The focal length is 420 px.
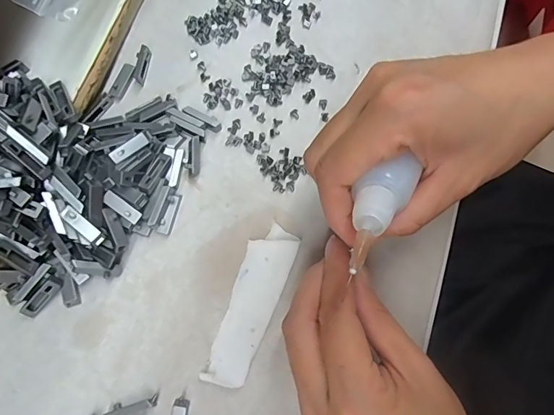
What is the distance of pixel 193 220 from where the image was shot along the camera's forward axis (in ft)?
0.785

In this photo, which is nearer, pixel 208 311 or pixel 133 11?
pixel 208 311

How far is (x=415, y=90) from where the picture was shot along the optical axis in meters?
0.155

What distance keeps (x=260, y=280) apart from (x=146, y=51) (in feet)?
0.519

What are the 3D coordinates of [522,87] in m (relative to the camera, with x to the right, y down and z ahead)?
(0.093, -0.046, 0.159)

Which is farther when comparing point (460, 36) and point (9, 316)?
point (460, 36)

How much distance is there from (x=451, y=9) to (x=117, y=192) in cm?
24.0

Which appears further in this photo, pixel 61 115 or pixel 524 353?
pixel 524 353

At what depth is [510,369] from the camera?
272 millimetres

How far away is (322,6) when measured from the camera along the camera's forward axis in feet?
0.899

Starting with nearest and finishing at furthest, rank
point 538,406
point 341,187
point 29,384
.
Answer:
1. point 341,187
2. point 29,384
3. point 538,406

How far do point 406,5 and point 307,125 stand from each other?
109mm

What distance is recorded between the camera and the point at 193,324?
0.739 feet

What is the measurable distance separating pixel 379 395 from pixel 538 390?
16.3cm

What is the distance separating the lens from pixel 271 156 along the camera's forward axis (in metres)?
0.248

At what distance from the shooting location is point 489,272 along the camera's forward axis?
12.86 inches

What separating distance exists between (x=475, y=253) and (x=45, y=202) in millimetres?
303

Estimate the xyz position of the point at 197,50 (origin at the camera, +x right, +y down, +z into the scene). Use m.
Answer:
(-0.051, -0.100, 0.265)

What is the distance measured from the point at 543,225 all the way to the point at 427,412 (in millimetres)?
216

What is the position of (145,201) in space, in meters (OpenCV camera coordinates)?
(-0.072, -0.003, 0.228)

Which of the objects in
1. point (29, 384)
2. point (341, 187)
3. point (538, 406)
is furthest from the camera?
point (538, 406)

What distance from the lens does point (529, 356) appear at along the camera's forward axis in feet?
0.887

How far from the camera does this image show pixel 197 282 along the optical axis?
23.1cm
